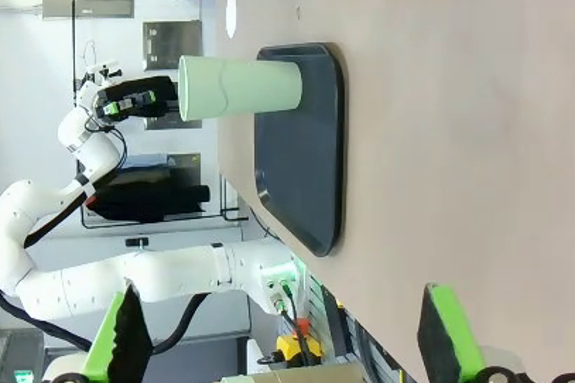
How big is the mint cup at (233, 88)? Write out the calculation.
True size: about 16.3 cm
Edges: (178, 88), (301, 88)
Size in the image = 301 - 178 = 123 px
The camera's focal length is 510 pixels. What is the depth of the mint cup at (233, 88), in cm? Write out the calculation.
Distance = focal length * true size / size in the image = 510 * 16.3 / 123 = 67.6 cm
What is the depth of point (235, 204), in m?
4.67
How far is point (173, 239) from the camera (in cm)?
459.6
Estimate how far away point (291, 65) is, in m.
0.69
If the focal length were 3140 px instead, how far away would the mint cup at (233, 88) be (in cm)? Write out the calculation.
Distance = focal length * true size / size in the image = 3140 * 16.3 / 123 = 416.1 cm
